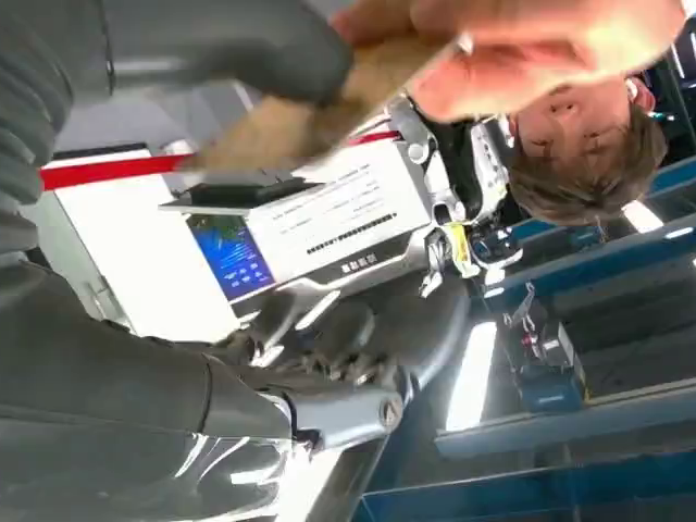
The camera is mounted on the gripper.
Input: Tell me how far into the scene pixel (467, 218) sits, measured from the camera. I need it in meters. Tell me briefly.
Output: Measured from the camera, pixel (467, 218) is 1.963 m away.
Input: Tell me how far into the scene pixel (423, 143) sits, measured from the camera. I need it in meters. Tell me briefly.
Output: Measured from the camera, pixel (423, 143) is 1.813 m away.
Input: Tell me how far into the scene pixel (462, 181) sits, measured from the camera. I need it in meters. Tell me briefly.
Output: Measured from the camera, pixel (462, 181) is 1.944 m away.
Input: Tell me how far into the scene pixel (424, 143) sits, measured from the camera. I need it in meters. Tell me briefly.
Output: Measured from the camera, pixel (424, 143) is 1.813 m away.
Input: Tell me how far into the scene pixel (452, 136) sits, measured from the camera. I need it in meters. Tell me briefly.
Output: Measured from the camera, pixel (452, 136) is 1.919 m away.
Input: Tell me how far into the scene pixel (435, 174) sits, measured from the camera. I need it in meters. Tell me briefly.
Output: Measured from the camera, pixel (435, 174) is 1.873 m away.
